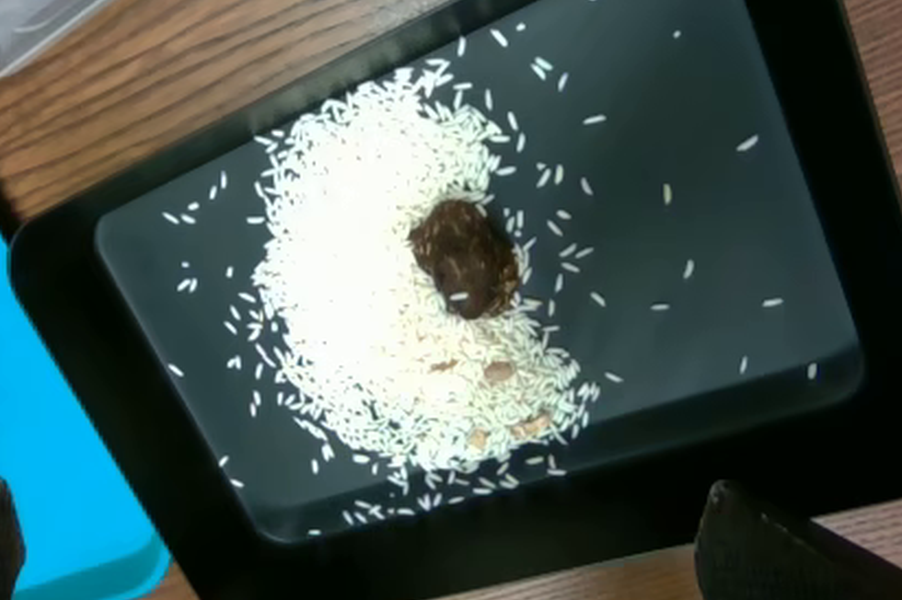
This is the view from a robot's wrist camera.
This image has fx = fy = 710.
How far away along the pointing direction is the black tray at (x=795, y=434) from the gripper fingertips? Round it. Answer: 5 in
Looking down from my wrist, is the black tray at (x=795, y=434) off to my left? (yes/no) Answer: No
